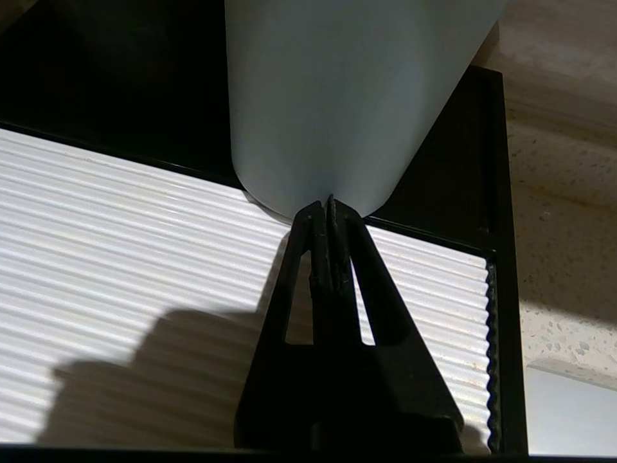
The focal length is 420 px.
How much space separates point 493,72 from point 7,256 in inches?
8.41

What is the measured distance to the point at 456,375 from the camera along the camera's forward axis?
12.0cm

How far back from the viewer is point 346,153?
4.43 inches

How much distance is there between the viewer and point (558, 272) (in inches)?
8.91

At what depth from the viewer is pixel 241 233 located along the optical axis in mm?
132

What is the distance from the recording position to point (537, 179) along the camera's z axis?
0.25 m

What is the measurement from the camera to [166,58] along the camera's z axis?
0.456 feet

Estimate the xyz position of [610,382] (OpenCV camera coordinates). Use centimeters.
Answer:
(14.8, 7.4, 20.8)

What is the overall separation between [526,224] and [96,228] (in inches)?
8.63

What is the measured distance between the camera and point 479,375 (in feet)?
0.40

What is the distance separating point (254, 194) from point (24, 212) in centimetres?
7.2

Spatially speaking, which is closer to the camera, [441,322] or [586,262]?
[441,322]

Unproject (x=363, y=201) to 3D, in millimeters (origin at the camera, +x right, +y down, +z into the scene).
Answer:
(17, -9, 133)

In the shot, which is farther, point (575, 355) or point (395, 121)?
point (575, 355)

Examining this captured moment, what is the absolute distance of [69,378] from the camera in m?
0.10

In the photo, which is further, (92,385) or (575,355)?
(575,355)

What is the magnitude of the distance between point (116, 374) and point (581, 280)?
230 millimetres
